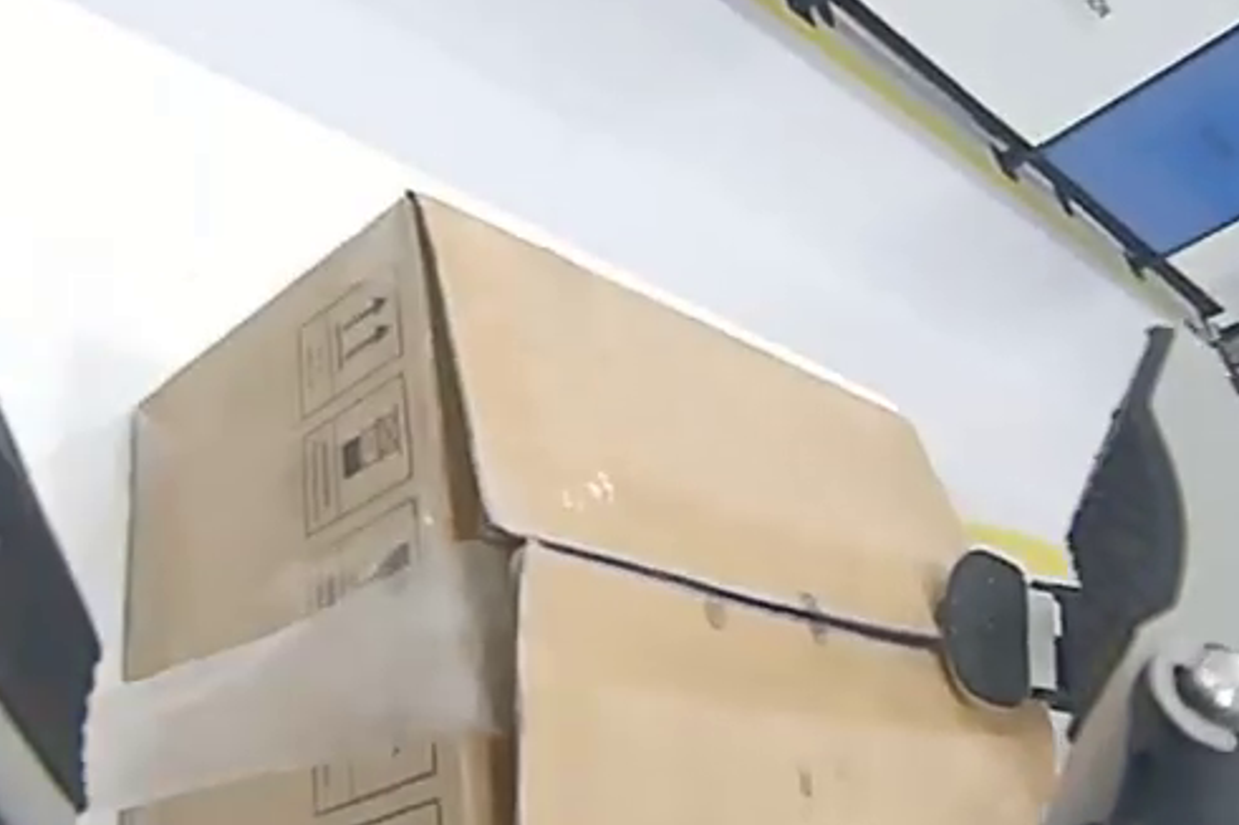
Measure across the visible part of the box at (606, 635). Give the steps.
Real span ≈ 29.9 cm
Edge pixels: (128, 611), (937, 652)
Span in the image = √((937 - 128)² + (652 - 611)²) = 810 px
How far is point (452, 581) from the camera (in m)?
0.30
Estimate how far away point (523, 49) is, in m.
2.18
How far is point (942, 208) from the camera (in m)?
3.51
